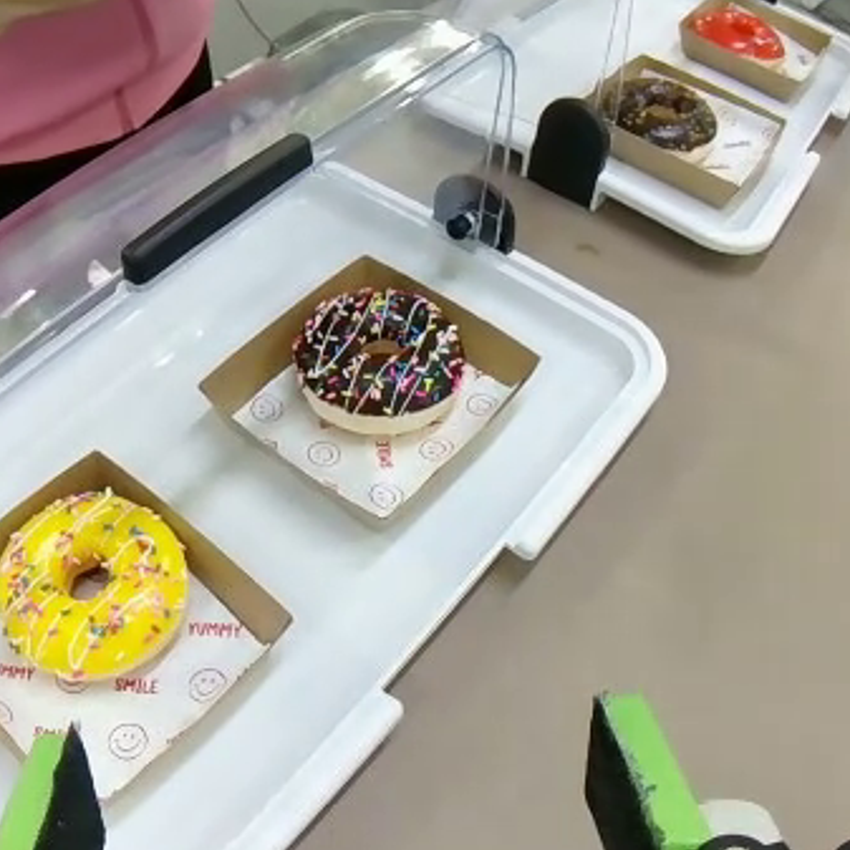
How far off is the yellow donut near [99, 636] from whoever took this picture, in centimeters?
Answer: 39.9 cm.
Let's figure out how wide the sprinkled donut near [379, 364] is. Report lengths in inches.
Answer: 3.5 in.
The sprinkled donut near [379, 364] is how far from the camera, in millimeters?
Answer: 483 mm.
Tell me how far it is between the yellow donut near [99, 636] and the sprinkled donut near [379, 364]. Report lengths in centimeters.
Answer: 20.3 cm.
